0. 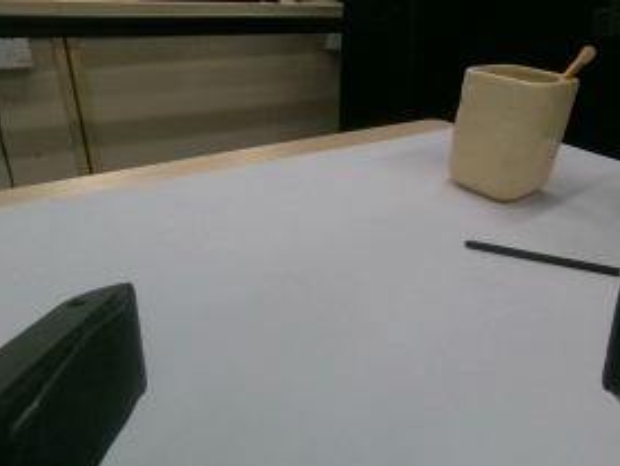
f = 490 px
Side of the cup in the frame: right.
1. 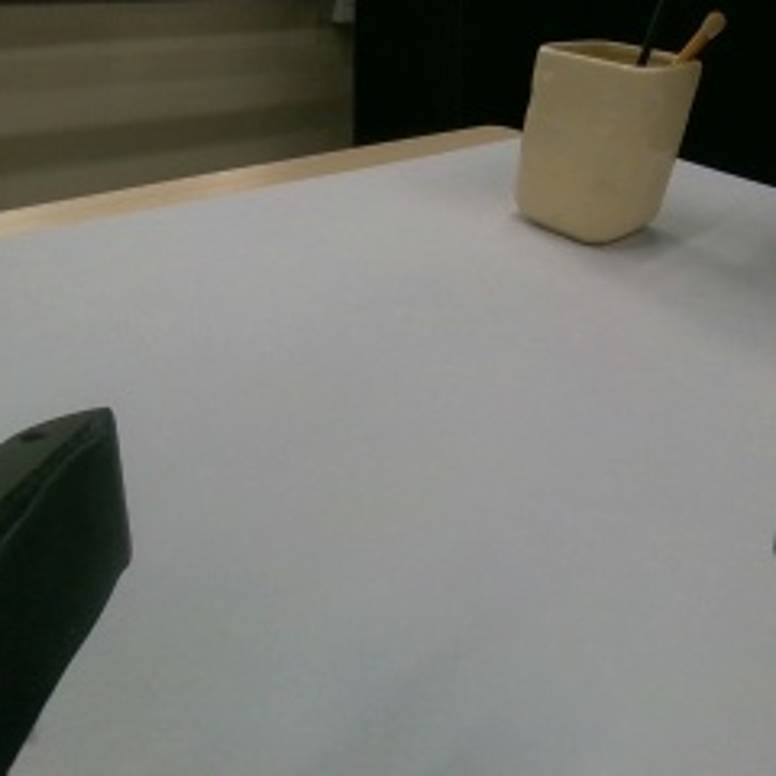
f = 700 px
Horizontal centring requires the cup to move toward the left.
